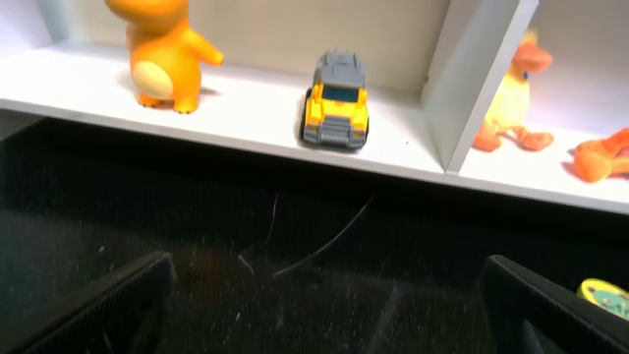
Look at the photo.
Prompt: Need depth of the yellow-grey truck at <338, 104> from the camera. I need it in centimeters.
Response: about 28 cm

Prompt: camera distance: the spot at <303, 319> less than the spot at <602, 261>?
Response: yes

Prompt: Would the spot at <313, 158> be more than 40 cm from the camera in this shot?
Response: no

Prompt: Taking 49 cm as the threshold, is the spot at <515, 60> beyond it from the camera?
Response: no

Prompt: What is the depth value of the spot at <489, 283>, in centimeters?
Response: about 9 cm

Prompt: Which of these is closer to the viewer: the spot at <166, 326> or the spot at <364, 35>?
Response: the spot at <166, 326>

